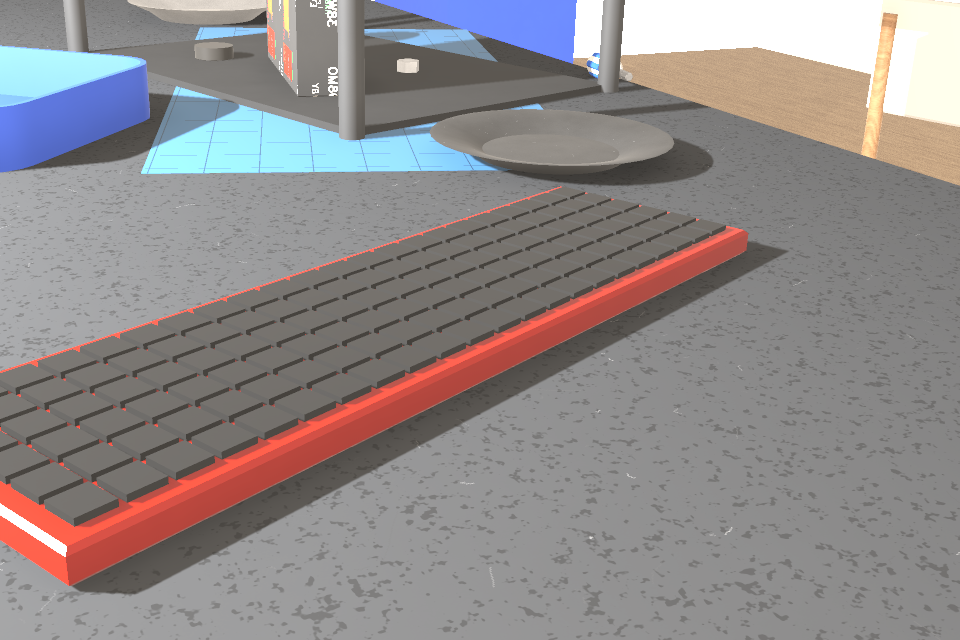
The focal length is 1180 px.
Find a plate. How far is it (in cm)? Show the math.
Position in the image: (551, 140)
Edge pixels: (436, 141), (673, 141)
Size in pixels = 673 - 436 = 237 px
Actual size ≈ 17.1 cm
Distance = focal length × actual size / size in pixels = 1180 × 17.1 / 237 = 85.1 cm
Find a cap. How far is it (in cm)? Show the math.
Position in the image: (214, 51)
Edge pixels: (195, 51), (232, 51)
Size in pixels = 232 - 195 = 37 px
Actual size ≈ 3.5 cm
Distance = focal length × actual size / size in pixels = 1180 × 3.5 / 37 = 111.6 cm
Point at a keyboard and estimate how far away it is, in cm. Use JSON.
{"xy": [312, 367], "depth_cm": 46.7}
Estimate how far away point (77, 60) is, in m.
0.959
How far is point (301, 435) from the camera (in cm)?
42.0
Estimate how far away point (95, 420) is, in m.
0.419
